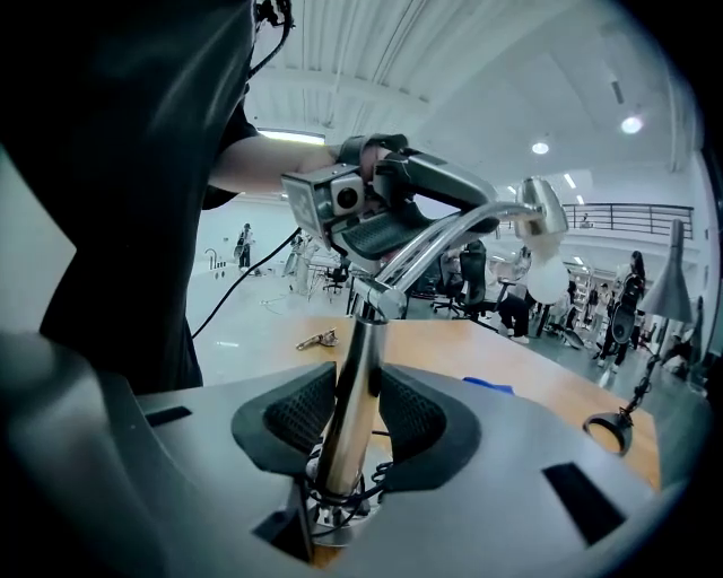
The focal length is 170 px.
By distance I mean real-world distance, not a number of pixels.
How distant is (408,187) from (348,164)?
0.195ft

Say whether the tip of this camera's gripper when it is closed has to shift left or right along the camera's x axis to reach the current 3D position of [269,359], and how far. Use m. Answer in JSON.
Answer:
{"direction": "left", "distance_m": 0.234}

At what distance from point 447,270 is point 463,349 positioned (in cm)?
235.3

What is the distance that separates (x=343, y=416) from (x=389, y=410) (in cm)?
2.8

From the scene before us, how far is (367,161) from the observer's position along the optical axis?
0.459 feet

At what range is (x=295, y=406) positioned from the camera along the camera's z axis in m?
0.062

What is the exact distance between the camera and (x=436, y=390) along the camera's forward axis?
0.063m

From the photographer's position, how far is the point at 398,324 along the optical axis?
73.7cm

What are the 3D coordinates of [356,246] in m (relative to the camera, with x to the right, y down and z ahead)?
(-0.003, -0.033, 0.143)

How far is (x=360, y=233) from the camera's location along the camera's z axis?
147mm

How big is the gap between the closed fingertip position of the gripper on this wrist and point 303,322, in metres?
0.575

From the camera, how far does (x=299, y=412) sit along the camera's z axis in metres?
0.065

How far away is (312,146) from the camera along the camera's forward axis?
0.522 ft

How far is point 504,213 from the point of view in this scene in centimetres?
9.1

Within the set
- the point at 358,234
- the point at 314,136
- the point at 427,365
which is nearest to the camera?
the point at 358,234

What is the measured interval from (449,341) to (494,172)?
482.9cm

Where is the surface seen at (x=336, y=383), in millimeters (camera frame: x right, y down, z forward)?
(-14, 60, 95)

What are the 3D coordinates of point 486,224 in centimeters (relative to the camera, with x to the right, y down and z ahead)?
(9.5, -4.6, 10.7)

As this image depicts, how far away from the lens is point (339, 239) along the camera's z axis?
0.503ft

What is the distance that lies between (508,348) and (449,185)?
0.808 m

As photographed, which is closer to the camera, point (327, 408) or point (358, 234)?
point (327, 408)

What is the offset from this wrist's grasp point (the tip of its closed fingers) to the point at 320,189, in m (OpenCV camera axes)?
(-0.025, -0.130, 0.018)

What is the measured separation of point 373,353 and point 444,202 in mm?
122

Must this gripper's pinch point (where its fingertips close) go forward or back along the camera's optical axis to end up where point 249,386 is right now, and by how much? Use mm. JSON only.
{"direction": "back", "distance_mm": 47}

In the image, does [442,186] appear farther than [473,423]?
Yes

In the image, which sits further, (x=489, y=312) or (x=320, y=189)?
(x=489, y=312)

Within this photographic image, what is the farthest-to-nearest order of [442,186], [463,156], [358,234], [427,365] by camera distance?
[463,156] → [427,365] → [358,234] → [442,186]
